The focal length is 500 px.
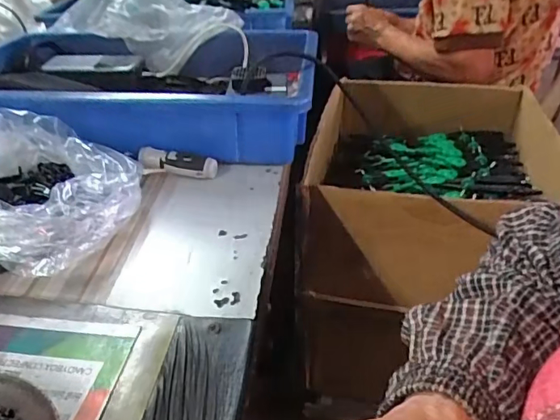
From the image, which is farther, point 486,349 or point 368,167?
point 368,167

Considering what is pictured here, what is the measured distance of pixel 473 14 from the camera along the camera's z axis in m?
0.905

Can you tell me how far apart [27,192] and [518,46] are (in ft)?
2.951

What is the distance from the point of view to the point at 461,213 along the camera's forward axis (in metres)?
0.552

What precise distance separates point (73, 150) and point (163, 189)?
0.091 m

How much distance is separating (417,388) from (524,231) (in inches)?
6.37

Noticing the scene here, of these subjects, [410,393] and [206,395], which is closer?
[410,393]

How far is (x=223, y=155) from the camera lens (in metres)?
0.517

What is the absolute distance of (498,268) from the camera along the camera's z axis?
340mm

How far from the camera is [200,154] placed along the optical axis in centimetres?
52.0

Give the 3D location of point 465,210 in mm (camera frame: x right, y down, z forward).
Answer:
(201, 0, 551)

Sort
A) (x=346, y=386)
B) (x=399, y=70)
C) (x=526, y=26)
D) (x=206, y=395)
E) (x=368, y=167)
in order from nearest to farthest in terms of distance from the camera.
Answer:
(x=206, y=395), (x=346, y=386), (x=368, y=167), (x=526, y=26), (x=399, y=70)

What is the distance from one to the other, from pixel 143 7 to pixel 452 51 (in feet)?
1.863

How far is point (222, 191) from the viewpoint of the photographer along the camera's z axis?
0.488m

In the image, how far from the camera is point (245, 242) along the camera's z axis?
0.403 metres

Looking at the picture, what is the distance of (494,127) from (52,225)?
79.0 cm

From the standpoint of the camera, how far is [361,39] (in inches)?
48.45

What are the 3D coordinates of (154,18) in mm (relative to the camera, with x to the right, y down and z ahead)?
(-196, -301, 778)

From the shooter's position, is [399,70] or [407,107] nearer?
[407,107]

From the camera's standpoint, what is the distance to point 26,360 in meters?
0.296

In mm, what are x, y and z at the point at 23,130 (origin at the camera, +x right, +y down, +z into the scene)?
(-255, -79, 487)

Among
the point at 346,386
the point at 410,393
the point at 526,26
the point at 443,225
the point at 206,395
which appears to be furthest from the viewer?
the point at 526,26

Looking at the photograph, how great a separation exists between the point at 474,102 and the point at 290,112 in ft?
1.799
